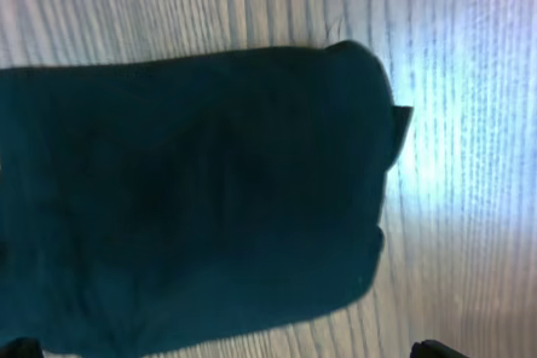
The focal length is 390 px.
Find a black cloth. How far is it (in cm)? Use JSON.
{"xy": [184, 191], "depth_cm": 17.9}
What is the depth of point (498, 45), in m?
0.200
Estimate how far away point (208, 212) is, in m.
0.180
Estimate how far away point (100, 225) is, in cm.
17.8
